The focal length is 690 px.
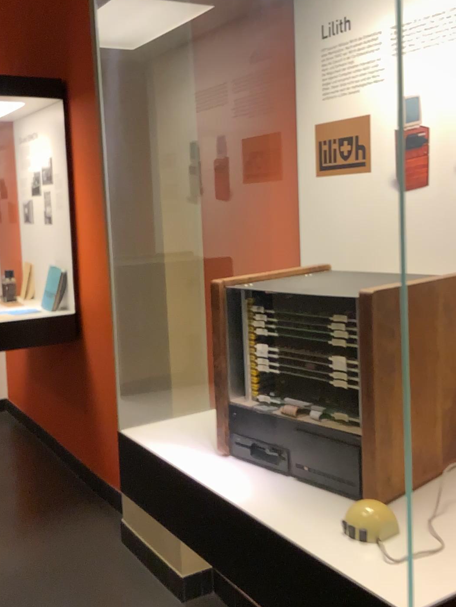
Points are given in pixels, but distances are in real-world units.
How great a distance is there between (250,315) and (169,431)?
486 millimetres

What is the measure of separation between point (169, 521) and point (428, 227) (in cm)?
85

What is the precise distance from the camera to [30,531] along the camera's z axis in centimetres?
313

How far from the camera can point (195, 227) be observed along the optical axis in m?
2.41

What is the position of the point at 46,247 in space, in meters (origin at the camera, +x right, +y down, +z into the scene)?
(-1.03, -0.32, 3.89)

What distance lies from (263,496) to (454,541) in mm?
338

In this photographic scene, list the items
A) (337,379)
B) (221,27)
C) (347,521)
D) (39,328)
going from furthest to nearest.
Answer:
(39,328) > (221,27) > (337,379) > (347,521)

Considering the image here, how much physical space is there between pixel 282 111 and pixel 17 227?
271 cm

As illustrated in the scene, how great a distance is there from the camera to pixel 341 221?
5.72ft

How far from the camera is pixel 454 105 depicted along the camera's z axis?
4.69ft

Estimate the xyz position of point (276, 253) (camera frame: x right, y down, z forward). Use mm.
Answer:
(139, -144, 2006)

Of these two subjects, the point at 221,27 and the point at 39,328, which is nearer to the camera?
the point at 221,27

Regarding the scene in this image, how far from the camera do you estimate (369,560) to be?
3.46 feet

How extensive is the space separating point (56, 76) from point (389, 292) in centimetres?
274

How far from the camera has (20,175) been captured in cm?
408

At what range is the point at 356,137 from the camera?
1691 millimetres

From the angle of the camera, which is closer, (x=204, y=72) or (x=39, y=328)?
(x=204, y=72)

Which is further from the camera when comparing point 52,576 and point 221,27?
point 52,576

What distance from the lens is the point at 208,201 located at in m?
2.22

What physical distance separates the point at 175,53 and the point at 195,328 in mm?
955

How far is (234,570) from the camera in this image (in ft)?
4.10

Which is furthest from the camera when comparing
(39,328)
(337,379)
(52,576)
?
(39,328)

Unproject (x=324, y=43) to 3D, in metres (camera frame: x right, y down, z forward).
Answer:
(0.25, -0.67, 1.76)
